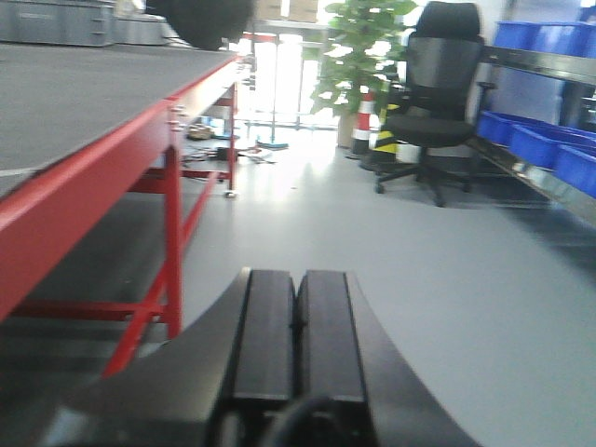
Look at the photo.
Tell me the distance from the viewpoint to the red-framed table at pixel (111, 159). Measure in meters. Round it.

0.69 m or so.

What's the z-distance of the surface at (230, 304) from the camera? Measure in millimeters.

It's 107 mm away.

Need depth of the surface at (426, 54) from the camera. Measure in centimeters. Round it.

Somewhere near 304 cm.

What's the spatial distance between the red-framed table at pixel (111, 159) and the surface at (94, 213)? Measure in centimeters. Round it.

9 cm

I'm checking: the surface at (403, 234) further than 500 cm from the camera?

Nope

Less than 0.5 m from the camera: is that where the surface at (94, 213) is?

Nope

